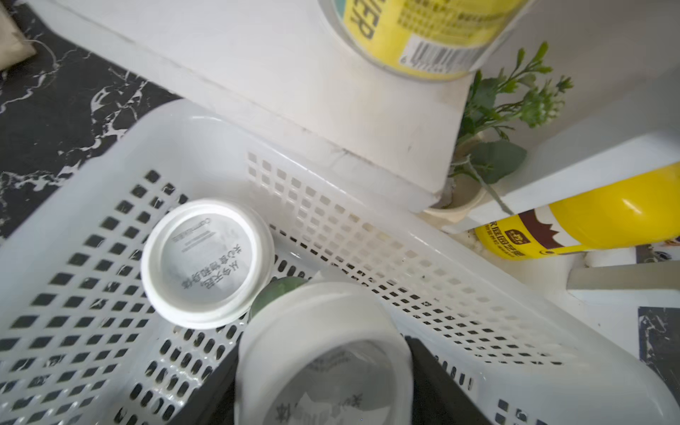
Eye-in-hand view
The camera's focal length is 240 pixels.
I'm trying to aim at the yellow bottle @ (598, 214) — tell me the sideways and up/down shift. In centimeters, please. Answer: right by 17.0, up by 2.1
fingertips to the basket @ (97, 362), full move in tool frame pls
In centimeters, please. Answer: left by 15.3, down by 6.3, forward by 3.6
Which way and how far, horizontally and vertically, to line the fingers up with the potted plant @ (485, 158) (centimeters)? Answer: right by 10.7, up by 4.7
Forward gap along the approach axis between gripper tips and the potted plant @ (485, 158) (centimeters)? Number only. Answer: 10.2
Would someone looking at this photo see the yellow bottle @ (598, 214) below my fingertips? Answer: no
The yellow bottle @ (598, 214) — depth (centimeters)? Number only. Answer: 15.1
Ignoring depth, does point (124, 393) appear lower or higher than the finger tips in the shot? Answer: lower
